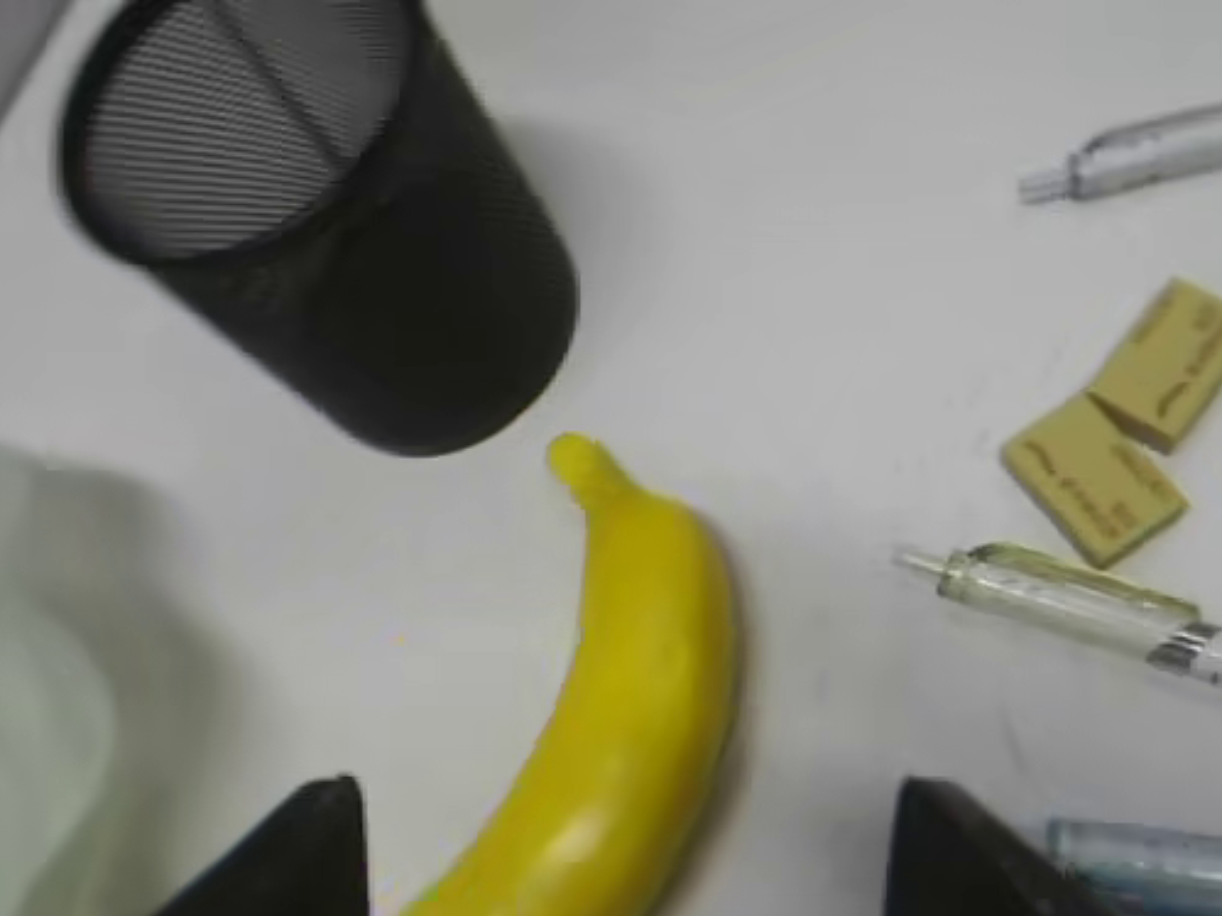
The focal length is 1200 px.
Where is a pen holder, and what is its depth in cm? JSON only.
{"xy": [339, 233], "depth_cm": 23.3}
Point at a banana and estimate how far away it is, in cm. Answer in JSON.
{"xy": [596, 784], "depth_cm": 24.7}
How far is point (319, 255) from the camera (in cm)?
23.8
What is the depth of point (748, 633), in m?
0.278
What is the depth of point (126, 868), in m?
0.305
